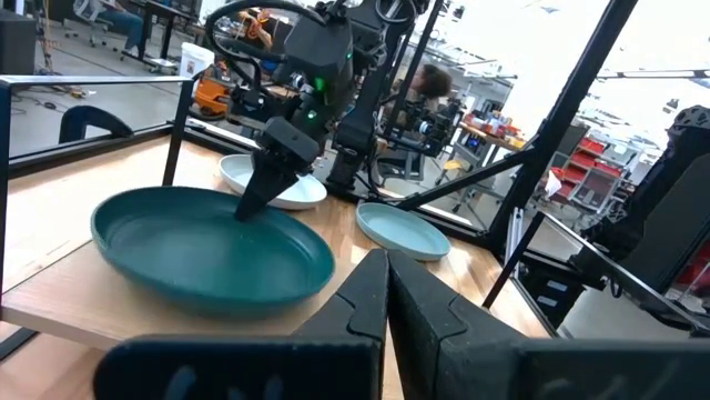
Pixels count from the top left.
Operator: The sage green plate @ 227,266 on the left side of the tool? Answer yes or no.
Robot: Yes
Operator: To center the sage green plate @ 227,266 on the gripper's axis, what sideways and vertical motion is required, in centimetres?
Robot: left: 12.8, down: 11.0
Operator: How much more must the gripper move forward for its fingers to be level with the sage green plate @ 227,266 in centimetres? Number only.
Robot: 18.9
